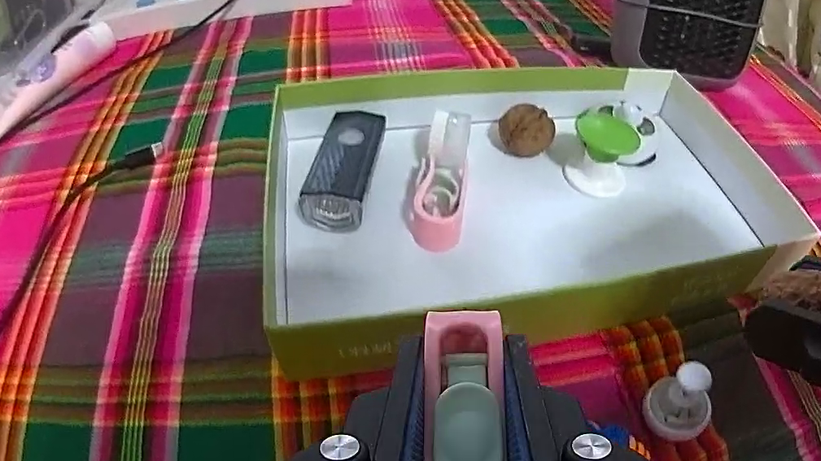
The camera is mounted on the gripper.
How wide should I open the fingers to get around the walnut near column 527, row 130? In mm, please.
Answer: approximately 29 mm
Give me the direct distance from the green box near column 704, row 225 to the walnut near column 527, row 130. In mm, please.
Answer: approximately 106 mm
